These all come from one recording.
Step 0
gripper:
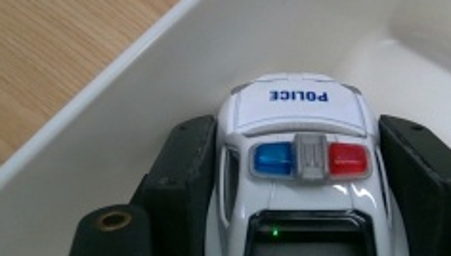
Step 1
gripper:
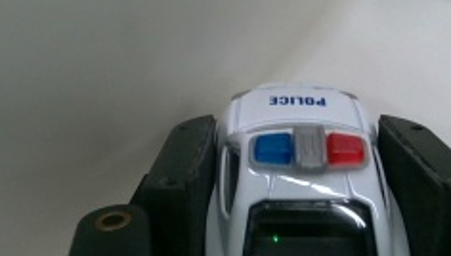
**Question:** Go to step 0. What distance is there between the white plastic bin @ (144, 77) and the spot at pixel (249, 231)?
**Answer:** 0.038 m

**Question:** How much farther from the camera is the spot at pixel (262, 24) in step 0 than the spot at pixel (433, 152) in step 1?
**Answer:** 0.032 m

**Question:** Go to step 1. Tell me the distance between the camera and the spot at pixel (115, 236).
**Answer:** 0.063 m

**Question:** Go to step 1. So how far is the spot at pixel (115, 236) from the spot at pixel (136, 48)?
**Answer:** 0.036 m

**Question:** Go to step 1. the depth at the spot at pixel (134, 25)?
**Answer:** 0.076 m

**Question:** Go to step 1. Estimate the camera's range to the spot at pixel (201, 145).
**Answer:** 0.084 m

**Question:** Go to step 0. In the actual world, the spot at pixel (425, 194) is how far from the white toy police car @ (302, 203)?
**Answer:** 0.021 m

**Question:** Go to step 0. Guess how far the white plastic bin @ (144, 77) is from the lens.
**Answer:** 0.086 m

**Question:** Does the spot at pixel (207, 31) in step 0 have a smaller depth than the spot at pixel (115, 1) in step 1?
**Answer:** No

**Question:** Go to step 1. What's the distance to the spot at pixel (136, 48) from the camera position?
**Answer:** 0.080 m

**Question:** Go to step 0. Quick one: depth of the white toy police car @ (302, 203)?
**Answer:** 0.070 m

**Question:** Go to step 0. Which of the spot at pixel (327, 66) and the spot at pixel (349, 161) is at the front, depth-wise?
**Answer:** The spot at pixel (349, 161)

